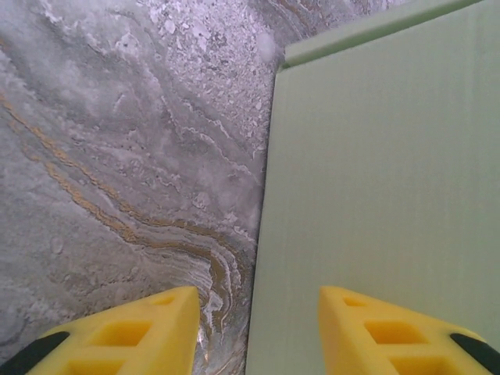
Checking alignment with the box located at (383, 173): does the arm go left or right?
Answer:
Right
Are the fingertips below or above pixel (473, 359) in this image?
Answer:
Above
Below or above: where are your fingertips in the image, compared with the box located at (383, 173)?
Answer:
Below
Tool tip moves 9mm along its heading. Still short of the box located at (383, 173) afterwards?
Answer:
Yes
